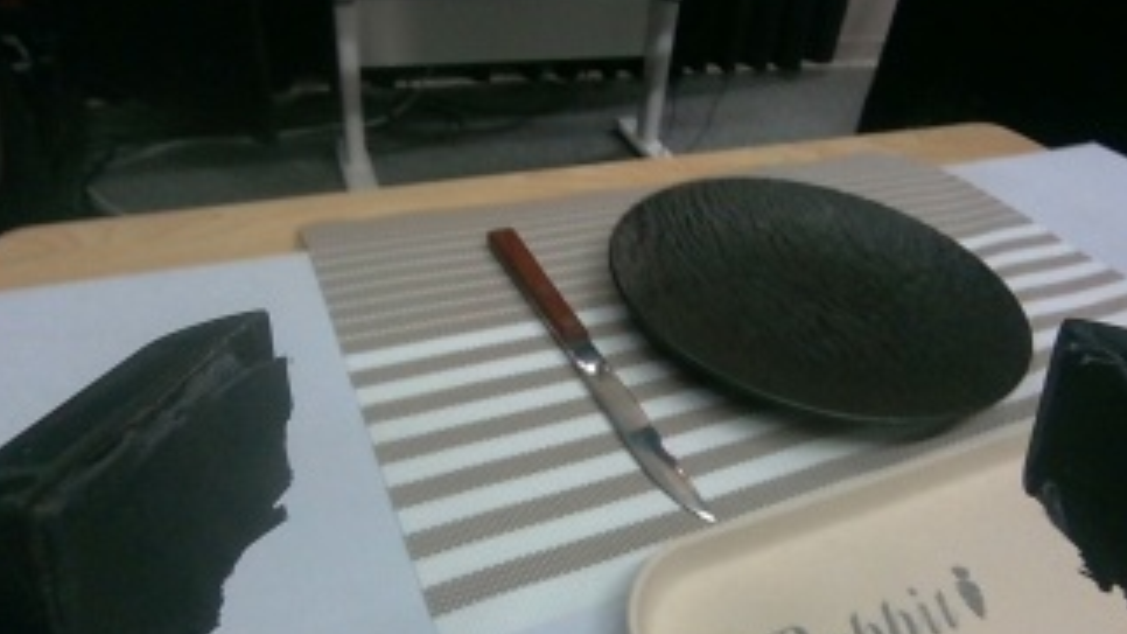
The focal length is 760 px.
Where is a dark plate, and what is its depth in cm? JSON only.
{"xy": [799, 288], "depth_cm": 39.9}
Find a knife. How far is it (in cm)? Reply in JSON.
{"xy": [614, 394], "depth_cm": 32.8}
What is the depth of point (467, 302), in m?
0.38
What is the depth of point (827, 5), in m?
2.57
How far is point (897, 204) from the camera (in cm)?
51.3
